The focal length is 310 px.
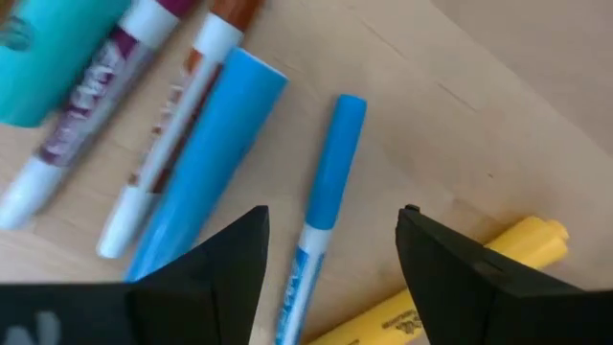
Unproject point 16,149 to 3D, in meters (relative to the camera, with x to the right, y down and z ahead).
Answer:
(-0.100, -0.008, 0.105)

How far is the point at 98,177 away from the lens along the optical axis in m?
0.113

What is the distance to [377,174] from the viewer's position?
0.403 ft

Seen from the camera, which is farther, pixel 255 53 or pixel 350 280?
pixel 350 280

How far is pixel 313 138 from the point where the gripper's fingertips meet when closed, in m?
0.033

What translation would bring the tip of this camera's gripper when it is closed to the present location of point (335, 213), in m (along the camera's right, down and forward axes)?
(0.000, -0.004, 0.007)

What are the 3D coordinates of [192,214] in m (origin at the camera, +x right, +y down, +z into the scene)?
(-0.040, 0.014, 0.106)

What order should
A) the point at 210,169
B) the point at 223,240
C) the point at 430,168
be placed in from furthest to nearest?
the point at 430,168
the point at 210,169
the point at 223,240

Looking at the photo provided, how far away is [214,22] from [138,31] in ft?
0.071

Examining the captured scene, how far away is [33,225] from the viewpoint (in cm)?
11.6

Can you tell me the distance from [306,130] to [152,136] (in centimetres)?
5.3

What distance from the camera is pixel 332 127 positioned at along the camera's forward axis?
0.108 m

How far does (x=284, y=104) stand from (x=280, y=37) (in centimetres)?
2.2

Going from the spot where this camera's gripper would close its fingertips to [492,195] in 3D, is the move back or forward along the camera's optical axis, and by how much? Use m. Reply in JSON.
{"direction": "forward", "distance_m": 0.022}

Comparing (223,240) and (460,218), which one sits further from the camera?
(460,218)

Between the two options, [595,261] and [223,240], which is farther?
[595,261]

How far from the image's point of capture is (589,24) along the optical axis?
11.4 centimetres

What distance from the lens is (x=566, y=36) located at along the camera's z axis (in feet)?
0.374

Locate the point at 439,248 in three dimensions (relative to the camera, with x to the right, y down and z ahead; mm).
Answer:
(33, 19, 78)

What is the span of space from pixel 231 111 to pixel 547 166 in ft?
0.427

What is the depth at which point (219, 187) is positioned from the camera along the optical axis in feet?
0.349

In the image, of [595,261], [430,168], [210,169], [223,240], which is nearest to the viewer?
[223,240]

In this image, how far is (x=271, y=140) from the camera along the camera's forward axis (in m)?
0.114

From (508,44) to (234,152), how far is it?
0.348ft

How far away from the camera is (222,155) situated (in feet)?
0.329

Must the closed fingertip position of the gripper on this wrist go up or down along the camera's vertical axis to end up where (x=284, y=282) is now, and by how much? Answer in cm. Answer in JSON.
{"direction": "down", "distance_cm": 2.9}

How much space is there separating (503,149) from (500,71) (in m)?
0.031
